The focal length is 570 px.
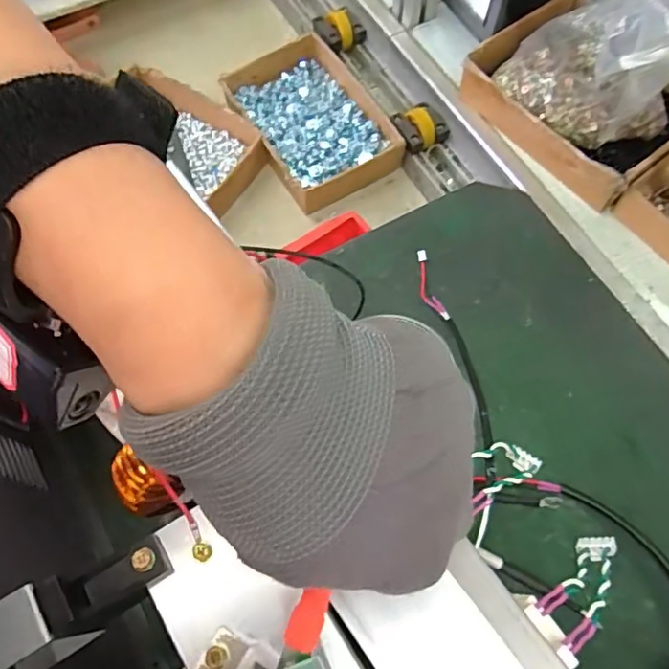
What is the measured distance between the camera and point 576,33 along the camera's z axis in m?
0.602

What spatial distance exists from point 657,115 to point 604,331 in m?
0.237

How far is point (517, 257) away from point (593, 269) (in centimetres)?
8.0

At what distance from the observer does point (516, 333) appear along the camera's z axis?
0.529 metres

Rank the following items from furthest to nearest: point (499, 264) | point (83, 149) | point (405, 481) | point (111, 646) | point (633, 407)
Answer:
point (499, 264), point (633, 407), point (111, 646), point (405, 481), point (83, 149)

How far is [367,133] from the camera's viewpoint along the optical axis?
705 millimetres

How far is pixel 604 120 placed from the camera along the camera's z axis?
567 millimetres

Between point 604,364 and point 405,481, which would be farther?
point 604,364

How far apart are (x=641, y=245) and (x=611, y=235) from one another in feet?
0.100

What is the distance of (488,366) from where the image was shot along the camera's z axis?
20.54 inches

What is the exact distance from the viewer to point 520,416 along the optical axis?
19.76 inches

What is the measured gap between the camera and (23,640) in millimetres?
223

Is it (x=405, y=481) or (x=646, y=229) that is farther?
(x=646, y=229)

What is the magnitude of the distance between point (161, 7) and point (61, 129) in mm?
852

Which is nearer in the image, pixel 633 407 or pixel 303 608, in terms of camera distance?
pixel 303 608

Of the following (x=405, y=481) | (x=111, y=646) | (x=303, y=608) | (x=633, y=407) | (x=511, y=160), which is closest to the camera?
(x=405, y=481)

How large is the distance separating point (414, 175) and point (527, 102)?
16.0cm

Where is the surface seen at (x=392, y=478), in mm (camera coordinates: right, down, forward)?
(16, 39, 151)

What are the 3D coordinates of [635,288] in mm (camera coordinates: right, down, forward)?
(295, -45, 556)

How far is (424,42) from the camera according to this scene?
71.2 cm

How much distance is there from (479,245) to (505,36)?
9.71 inches

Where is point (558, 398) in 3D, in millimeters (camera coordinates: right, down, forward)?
(202, 58, 507)

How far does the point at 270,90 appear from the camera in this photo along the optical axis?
738 mm
